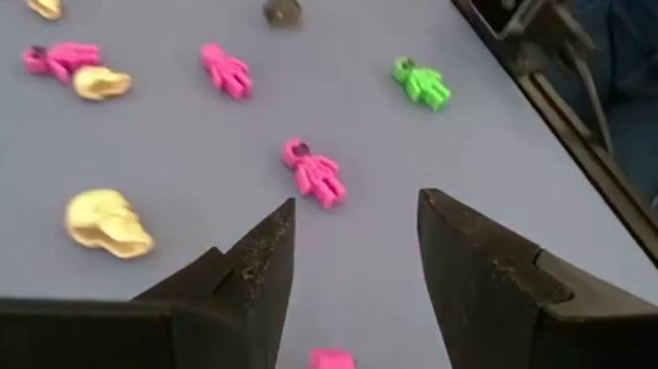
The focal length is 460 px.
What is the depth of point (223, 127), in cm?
22.7
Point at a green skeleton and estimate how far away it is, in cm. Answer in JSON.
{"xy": [428, 91], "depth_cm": 24.7}
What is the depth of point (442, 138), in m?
0.240
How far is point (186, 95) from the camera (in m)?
0.236
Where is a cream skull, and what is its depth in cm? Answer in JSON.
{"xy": [103, 219], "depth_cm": 17.1}
